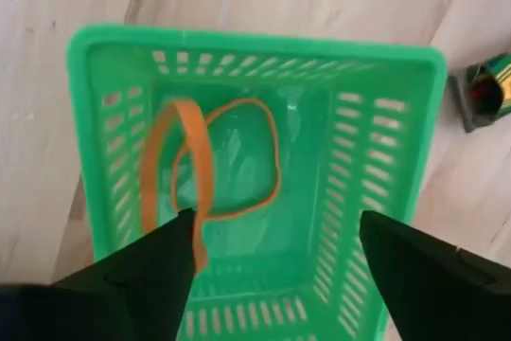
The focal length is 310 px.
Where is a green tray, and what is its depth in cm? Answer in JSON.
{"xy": [253, 52], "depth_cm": 8.6}
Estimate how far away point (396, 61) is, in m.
0.094
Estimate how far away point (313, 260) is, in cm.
18.1
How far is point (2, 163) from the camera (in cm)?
12.7
